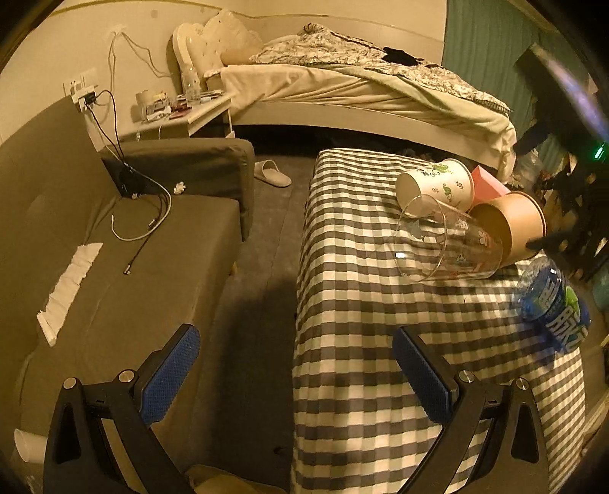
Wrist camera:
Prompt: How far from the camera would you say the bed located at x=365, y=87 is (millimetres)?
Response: 929

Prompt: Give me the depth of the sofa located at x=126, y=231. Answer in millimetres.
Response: 520

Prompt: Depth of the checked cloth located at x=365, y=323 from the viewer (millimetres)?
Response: 168

